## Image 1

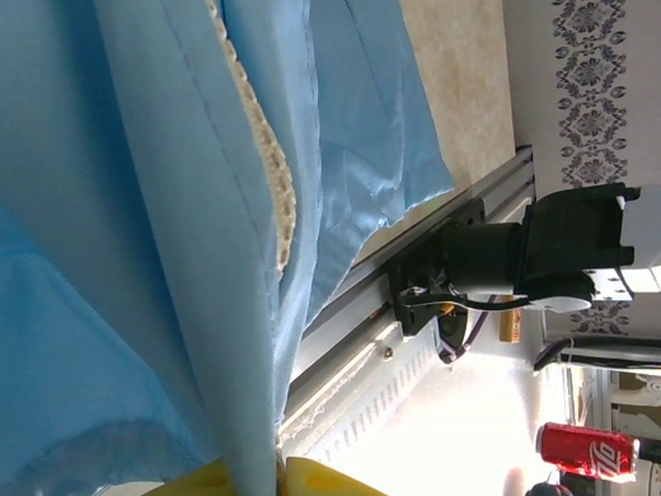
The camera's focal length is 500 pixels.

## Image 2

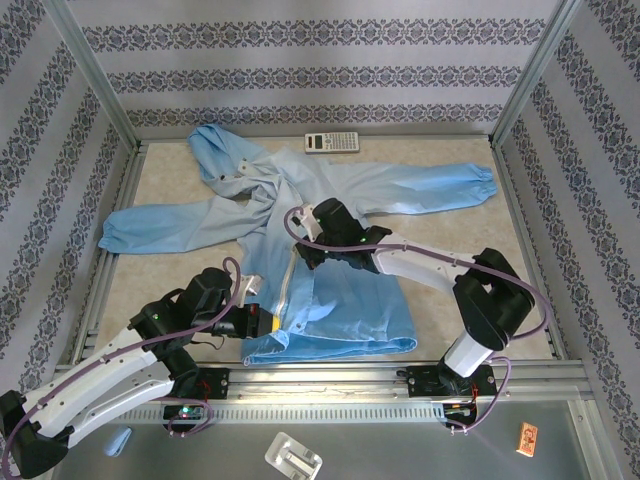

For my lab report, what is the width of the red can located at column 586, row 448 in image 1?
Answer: 70 mm.
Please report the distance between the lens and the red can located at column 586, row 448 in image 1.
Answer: 689 mm.
